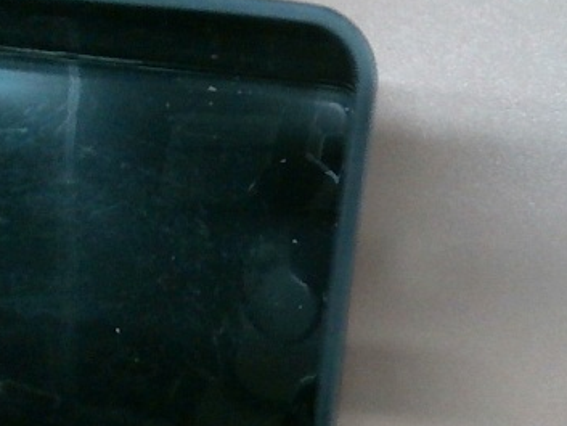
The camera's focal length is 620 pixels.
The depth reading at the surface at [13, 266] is 25.5 cm.
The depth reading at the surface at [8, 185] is 25.1 cm.
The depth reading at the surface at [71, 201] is 24.8 cm.
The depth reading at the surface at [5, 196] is 25.2 cm.
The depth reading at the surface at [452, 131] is 22.6 cm.
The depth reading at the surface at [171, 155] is 23.9 cm.
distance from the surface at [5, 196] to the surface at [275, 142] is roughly 10.7 cm
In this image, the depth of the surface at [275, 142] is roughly 23.0 cm.
